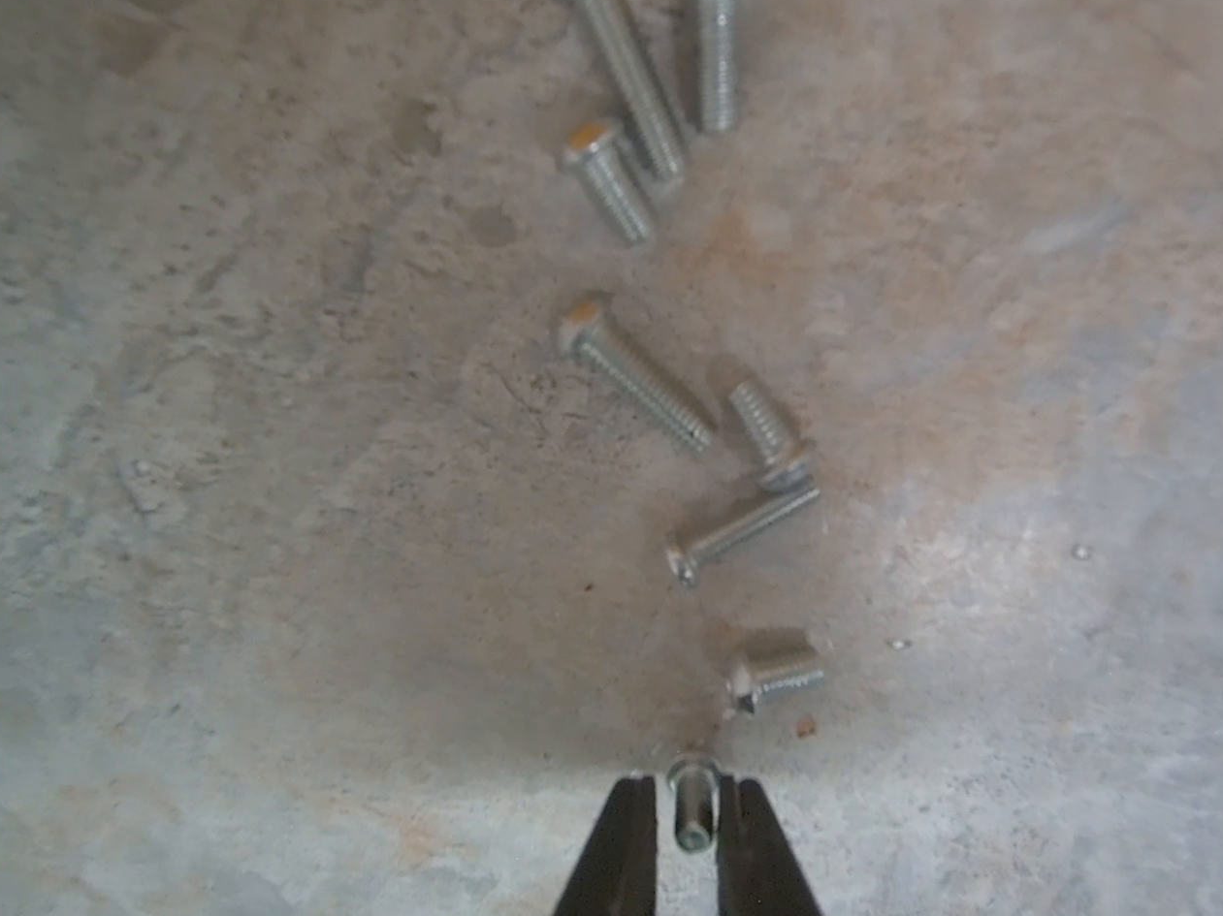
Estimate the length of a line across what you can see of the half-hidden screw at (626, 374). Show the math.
Real span ≈ 2.3 cm
Edges: (570, 308), (693, 451)
Span in the image = √((693 - 570)² + (451 - 308)²) = 189 px
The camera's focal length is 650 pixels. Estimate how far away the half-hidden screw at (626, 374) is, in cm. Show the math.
Distance = focal length × real span / span in the image = 650 × 2.3 / 189 = 7.9 cm
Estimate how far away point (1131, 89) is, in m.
0.07
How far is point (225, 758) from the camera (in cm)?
10.2
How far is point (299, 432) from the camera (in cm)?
8.6
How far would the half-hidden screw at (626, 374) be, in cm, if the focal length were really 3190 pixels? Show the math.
Distance = focal length × real span / span in the image = 3190 × 2.3 / 189 = 38.8 cm
